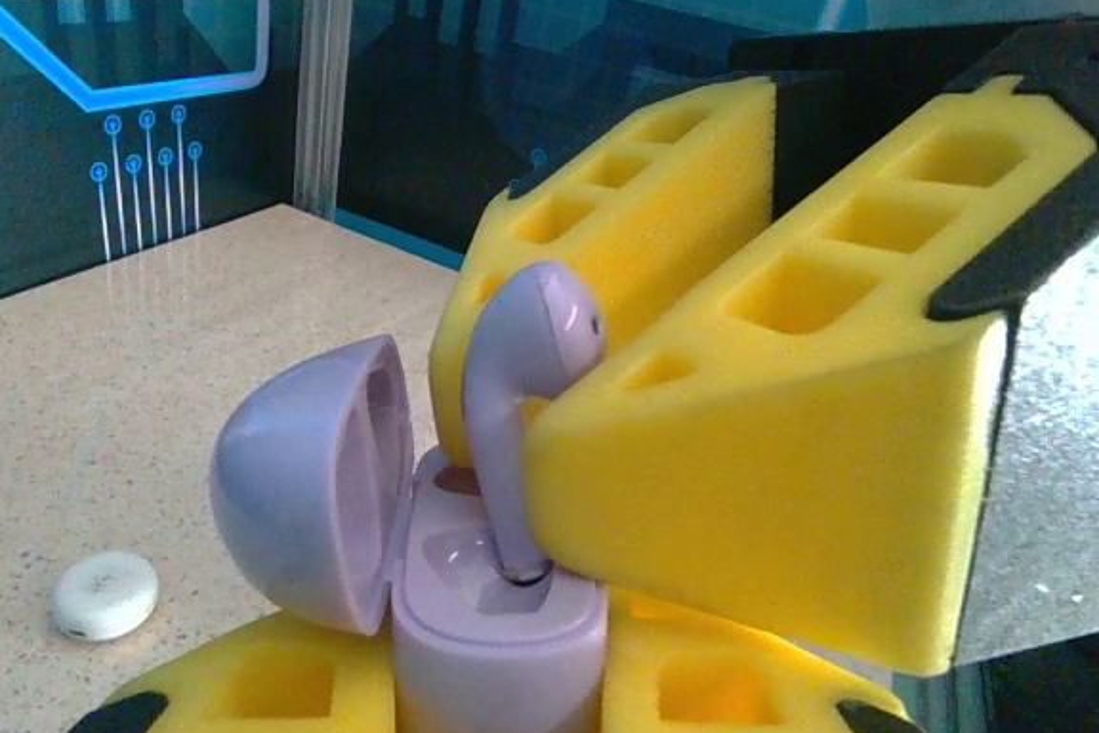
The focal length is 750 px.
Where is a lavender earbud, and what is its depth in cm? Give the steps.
Pixel: (518, 384)
Edge pixels: (490, 528), (558, 262)
Size in the image = sqrt((558 - 490)^2 + (528 - 262)^2) = 275 px
True size ≈ 2.6 cm
Distance from the camera = focal length * true size / size in the image = 750 * 2.6 / 275 = 7.1 cm
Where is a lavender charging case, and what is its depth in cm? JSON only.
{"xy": [498, 653], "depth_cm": 5.9}
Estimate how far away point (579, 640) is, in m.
0.06
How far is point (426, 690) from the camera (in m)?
0.06
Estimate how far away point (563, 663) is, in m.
0.06
